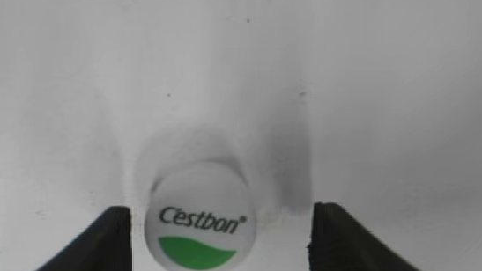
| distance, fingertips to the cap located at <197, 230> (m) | 0.015 |
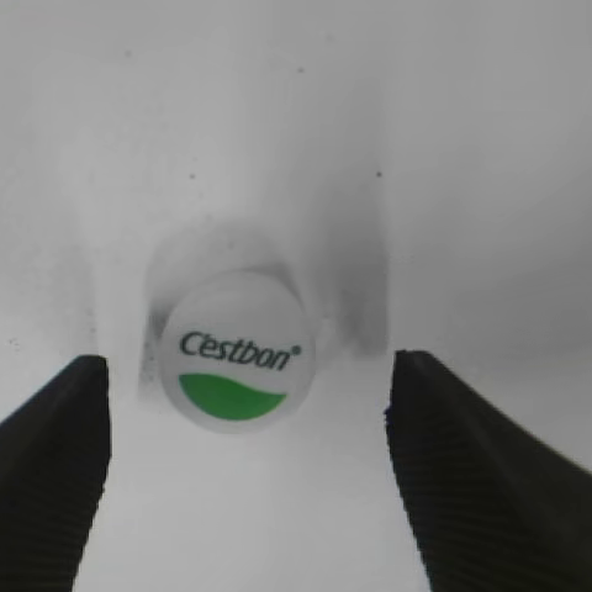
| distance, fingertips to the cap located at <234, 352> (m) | 0.017 |
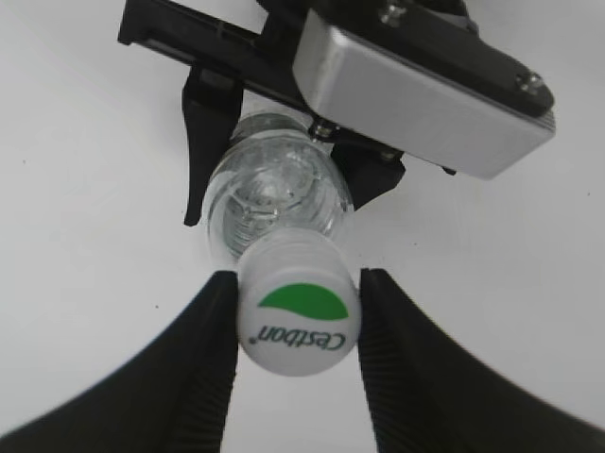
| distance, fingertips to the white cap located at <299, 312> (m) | 0.013 |
